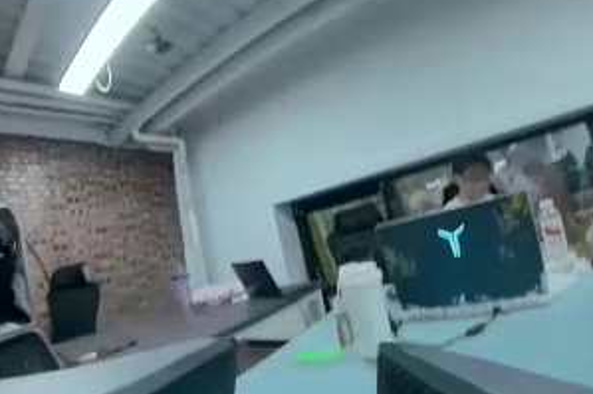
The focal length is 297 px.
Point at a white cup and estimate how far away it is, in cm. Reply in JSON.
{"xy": [363, 304], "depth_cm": 50.4}
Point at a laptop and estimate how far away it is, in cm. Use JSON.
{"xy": [466, 250], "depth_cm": 59.0}
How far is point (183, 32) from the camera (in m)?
2.110
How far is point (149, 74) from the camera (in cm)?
245.2
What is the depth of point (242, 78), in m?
2.589
